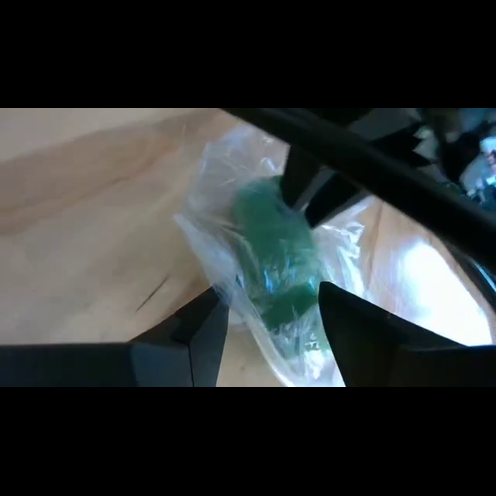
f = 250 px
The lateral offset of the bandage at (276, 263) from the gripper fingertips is 0.2 centimeters to the right.
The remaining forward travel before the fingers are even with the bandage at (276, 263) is 2.4 centimeters.
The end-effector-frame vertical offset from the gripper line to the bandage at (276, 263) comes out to 0.3 centimeters up.
